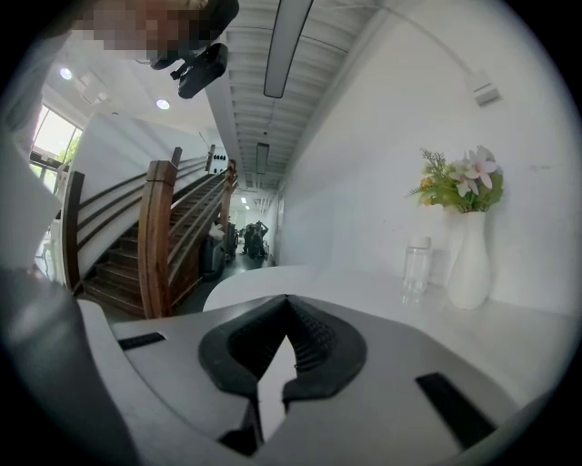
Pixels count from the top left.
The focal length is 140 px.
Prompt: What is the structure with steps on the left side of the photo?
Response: A wooden staircase.

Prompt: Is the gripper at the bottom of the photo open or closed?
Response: The gripper appears to be open, as there is a visible gap between its jaws.

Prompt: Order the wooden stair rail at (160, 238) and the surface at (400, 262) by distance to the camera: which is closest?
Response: the surface at (400, 262)

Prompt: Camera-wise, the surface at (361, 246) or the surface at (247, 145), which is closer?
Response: the surface at (361, 246)

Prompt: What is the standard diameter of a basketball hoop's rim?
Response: A standard basketball rim has an inner diameter of about 46 centimetres, or 18 inches.

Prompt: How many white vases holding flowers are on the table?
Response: One vase.

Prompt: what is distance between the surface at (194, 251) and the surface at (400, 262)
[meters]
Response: ~2.09 m

